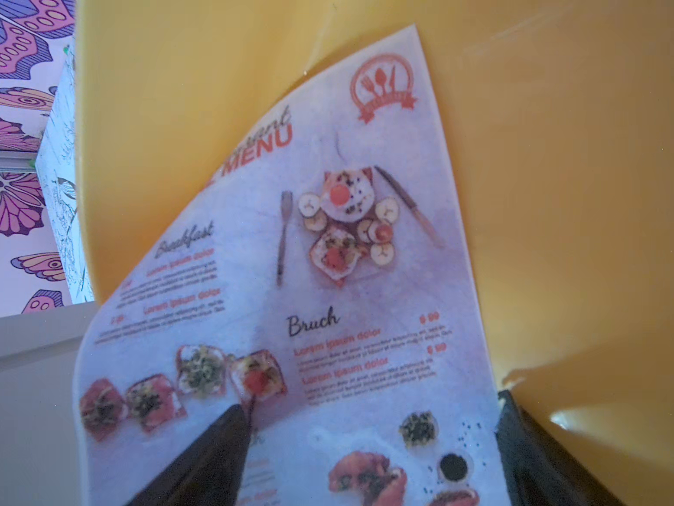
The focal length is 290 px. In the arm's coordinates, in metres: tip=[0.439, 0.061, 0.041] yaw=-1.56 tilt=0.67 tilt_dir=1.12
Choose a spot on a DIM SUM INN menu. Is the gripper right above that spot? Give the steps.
DIM SUM INN menu: at (299, 299)
Spot straight below the gripper: (372, 422)
Gap right in the image ≈ -0.022 m
Gap up in the image ≈ 0.037 m
Image right, in the arm's axes = (cos(yaw), sin(yaw)) = (cos(-1.56), sin(-1.56)) = (0.011, -1.000)
Image up, in the arm's axes = (-sin(yaw), cos(yaw)) = (1.000, 0.011)
Move = gap right · image right + gap up · image up = -0.022 · (0.011, -1.000) + 0.037 · (1.000, 0.011) = (0.037, 0.022) m
Goal = tip + move = (0.439, 0.061) + (0.037, 0.022) = (0.476, 0.083) m
Distance to move = √(0.037² + 0.022²) = 0.043 m
Lined up (within 0.02 m)? 0.043 ≥ 0.02, so no
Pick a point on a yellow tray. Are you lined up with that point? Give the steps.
Yellow tray: at (617, 113)
Spot straight below the gripper: (372, 422)
Gap right in the image ≈ 0.053 m
Gap up in the image ≈ 0.085 m
Image right, in the arm's axes = (cos(yaw), sin(yaw)) = (cos(-1.56), sin(-1.56)) = (0.011, -1.000)
Image up, in the arm's axes = (-sin(yaw), cos(yaw)) = (1.000, 0.011)
Move = gap right · image right + gap up · image up = 0.053 · (0.011, -1.000) + 0.085 · (1.000, 0.011) = (0.086, -0.052) m
Goal = tip + move = (0.439, 0.061) + (0.086, -0.052) = (0.525, 0.009) m
Distance to move = √(0.086² + (-0.052)²) = 0.100 m
Lined up (within 0.02 m)? 0.100 ≥ 0.02, so no
